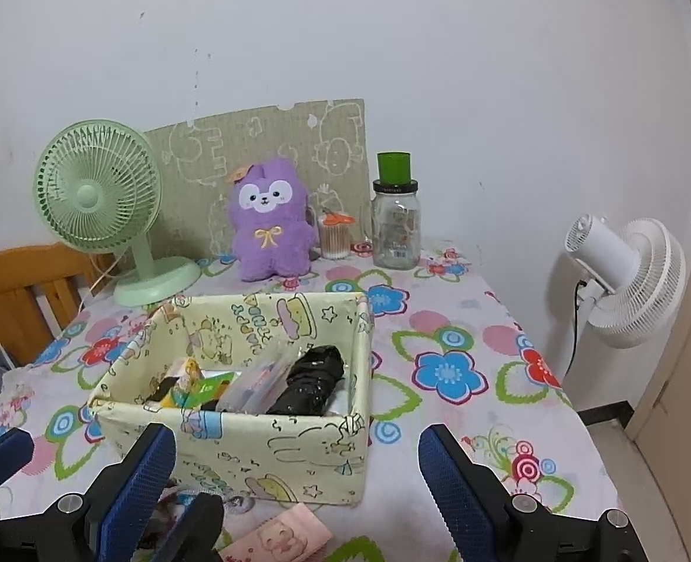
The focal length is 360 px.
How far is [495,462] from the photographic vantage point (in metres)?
0.258

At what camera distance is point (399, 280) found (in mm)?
566

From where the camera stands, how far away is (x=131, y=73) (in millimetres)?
537

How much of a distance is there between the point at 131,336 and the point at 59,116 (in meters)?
0.545

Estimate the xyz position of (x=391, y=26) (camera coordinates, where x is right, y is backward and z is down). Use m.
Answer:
(0.104, -0.555, -0.479)

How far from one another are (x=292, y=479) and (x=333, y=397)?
0.085 m

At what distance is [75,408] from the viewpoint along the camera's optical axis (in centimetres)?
31.6

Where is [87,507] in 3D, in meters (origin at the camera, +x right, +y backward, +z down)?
(-0.059, -0.055, 0.051)

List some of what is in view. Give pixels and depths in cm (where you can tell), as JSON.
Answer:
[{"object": "pink tissue pack", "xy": [275, 552], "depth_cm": 18.8}, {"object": "yellow cartoon-print fabric box", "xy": [275, 452], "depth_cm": 19.8}, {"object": "purple plush toy", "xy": [273, 223], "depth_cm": 57.8}, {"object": "white fan", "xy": [634, 281]}, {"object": "green desk fan", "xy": [104, 211], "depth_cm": 43.7}]

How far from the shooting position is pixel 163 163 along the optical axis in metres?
0.629

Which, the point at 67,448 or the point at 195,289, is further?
the point at 195,289

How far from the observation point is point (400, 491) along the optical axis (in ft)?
0.794

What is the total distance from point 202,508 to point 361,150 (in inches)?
25.92

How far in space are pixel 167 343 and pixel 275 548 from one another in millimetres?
216

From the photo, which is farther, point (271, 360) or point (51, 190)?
point (51, 190)

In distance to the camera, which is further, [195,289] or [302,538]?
[195,289]

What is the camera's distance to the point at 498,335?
0.423 m

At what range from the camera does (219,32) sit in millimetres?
531
